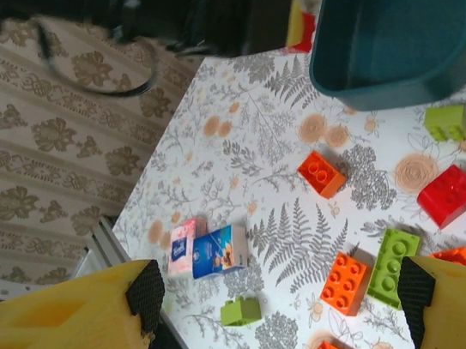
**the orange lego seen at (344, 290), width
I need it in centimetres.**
roughly 3.5 cm

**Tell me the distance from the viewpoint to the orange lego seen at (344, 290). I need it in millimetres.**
roughly 302 mm

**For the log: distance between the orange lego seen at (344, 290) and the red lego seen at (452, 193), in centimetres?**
roughly 12.7 cm

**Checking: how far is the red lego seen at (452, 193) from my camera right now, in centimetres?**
roughly 27.8 cm

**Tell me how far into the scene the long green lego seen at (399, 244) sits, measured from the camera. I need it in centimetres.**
roughly 30.1 cm

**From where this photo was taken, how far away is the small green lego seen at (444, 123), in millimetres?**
roughly 293 mm

